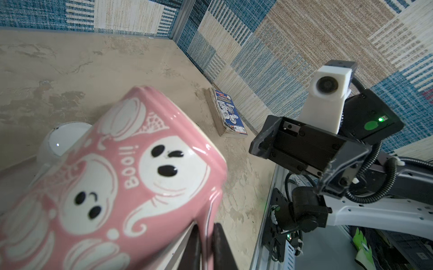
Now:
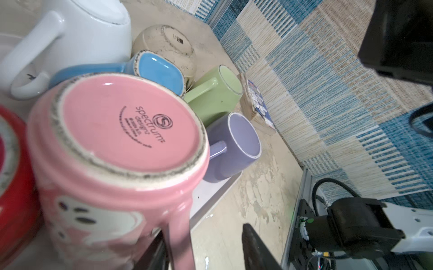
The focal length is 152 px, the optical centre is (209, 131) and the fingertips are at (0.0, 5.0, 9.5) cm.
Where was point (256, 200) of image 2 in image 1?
[231, 207]
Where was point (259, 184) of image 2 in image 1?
[234, 192]
